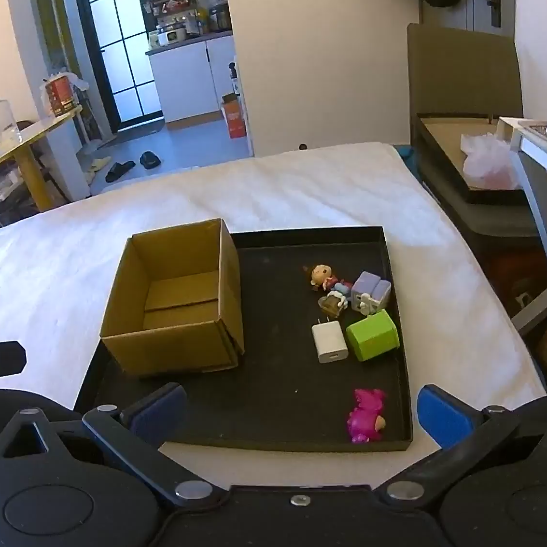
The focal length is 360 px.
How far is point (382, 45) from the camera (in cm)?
144.2
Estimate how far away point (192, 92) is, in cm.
253.9
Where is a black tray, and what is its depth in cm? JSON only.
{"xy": [284, 400], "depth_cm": 41.6}
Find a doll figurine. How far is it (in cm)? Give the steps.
Position in the image: (364, 424)
Edge pixels: (349, 416), (381, 416)
Size in the image = 381 - 349 = 32 px
Actual size ≈ 3.4 cm
Distance from the camera = focal length × actual size / size in the image = 360 × 3.4 / 32 = 38.2 cm
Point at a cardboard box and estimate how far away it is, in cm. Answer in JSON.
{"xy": [174, 315], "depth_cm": 51.5}
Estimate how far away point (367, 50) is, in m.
1.463
